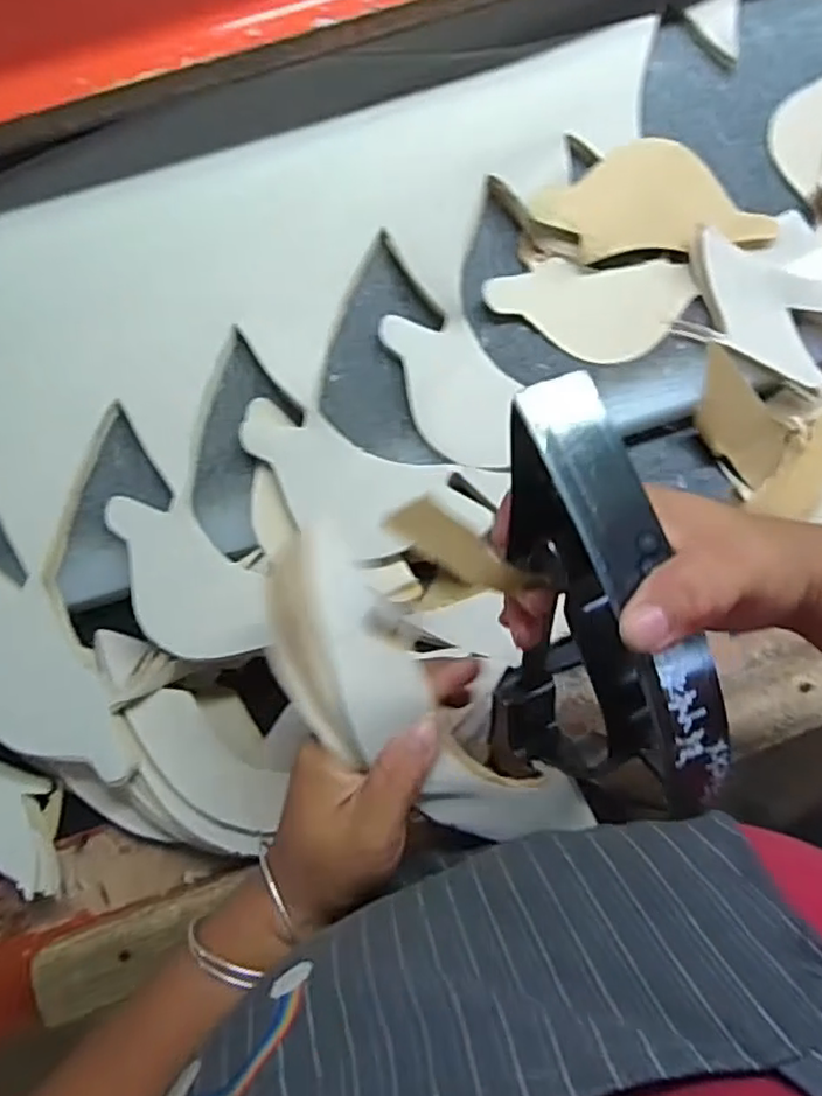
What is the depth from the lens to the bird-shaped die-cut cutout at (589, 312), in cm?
51.8
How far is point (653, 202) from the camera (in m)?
0.513
